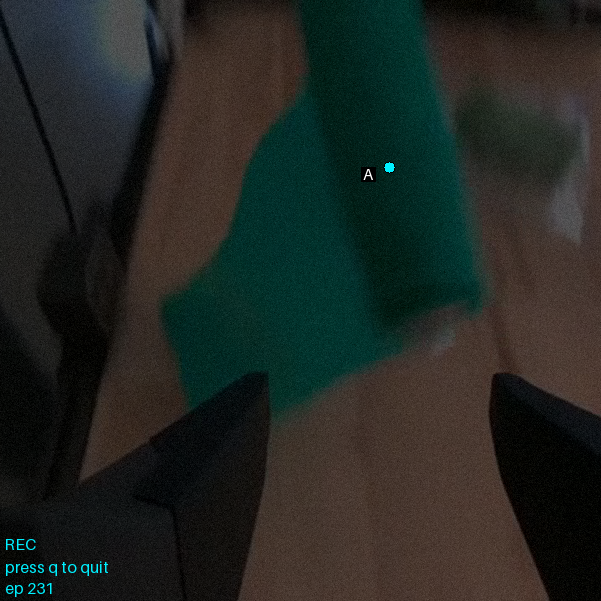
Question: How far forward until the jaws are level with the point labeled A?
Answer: 3.4 cm.

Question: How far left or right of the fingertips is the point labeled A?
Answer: Right 0.3 cm.

